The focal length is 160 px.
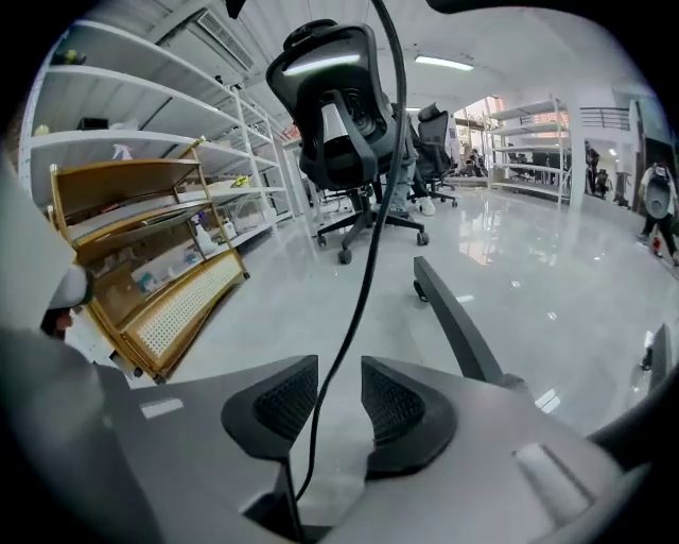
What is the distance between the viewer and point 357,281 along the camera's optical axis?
57.8 cm

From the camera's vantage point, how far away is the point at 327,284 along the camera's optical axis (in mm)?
604

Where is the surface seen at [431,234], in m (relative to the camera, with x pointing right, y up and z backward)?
(0.522, 0.235, -0.825)

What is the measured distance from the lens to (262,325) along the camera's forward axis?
0.47 m

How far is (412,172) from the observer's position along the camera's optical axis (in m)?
0.76

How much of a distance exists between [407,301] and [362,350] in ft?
0.63

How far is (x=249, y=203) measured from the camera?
233.3 cm

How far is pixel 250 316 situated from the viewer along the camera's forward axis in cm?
52.6

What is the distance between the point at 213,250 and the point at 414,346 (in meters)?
1.21

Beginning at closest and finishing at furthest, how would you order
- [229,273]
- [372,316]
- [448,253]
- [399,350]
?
[399,350], [372,316], [448,253], [229,273]

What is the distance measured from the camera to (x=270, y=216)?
1.84 m

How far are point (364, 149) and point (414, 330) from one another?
2.052 feet

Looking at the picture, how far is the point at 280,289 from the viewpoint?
652 millimetres

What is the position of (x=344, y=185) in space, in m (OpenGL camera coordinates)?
(0.022, 0.385, -0.632)

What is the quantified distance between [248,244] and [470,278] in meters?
2.09

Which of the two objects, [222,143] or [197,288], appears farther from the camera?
[222,143]

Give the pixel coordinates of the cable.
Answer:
[371, 256]

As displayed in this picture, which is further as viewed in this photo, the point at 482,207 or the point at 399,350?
the point at 482,207
